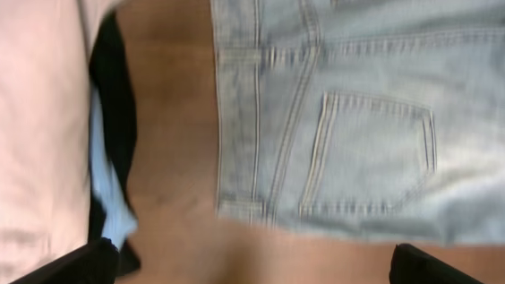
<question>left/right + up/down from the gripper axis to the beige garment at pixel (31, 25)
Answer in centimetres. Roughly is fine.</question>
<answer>left: 17, then up: 6</answer>
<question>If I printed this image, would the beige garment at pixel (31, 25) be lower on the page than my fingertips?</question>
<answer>no</answer>
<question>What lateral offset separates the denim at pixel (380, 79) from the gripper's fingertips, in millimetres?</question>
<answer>right: 118</answer>
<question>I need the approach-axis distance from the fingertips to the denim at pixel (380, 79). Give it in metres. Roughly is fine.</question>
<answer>0.20</answer>
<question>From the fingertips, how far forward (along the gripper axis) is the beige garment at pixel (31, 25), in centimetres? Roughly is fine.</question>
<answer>16</answer>
